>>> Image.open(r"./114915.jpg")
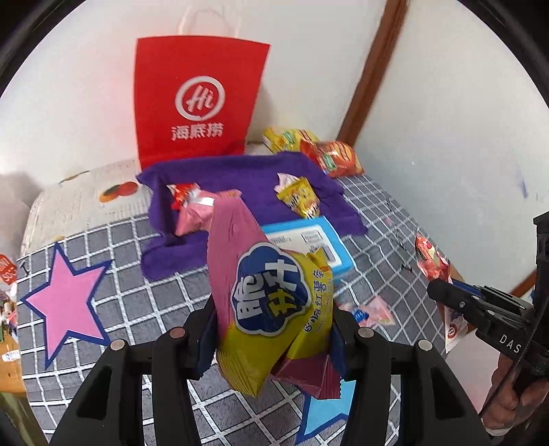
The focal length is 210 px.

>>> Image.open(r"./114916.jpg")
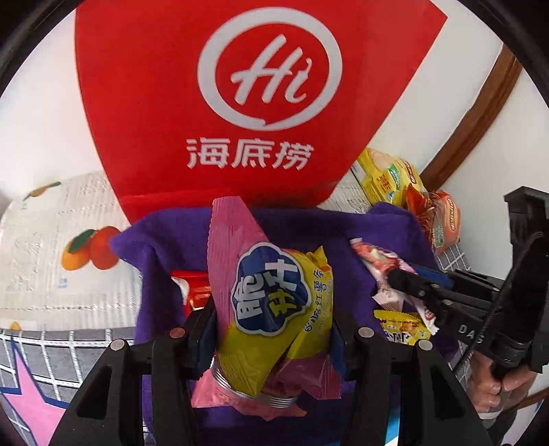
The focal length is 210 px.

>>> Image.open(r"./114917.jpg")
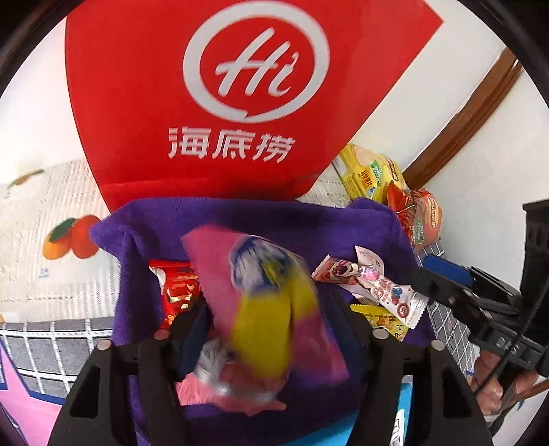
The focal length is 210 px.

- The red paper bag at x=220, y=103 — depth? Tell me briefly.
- Depth: 0.107 metres.
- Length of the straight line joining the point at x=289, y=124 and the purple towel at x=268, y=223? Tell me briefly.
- Just about 0.099 metres.
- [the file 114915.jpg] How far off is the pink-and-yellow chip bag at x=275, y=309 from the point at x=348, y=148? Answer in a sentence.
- I get 0.571 metres.
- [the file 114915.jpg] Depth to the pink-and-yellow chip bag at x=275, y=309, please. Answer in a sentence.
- It's about 0.077 metres away.
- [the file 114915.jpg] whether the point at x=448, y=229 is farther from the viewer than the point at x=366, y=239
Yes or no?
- Yes
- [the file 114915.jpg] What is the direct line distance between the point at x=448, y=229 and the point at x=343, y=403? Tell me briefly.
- approx 0.634 metres
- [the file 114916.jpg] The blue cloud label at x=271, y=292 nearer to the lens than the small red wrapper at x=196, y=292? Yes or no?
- Yes
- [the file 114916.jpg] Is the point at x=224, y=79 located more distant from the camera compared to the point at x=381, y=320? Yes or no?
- No
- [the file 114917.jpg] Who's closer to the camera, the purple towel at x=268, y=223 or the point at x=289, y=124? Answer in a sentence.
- It looks like the point at x=289, y=124 is nearer.
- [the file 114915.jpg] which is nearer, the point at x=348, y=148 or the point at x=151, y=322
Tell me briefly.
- The point at x=151, y=322, by the look of it.
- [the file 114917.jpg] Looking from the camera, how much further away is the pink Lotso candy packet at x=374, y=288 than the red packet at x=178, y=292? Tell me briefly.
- By about 0.033 metres.
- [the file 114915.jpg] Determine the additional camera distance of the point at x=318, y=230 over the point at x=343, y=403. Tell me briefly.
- 0.097 metres.
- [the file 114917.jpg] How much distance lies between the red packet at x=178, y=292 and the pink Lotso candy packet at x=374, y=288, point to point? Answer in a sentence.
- It's about 0.168 metres.
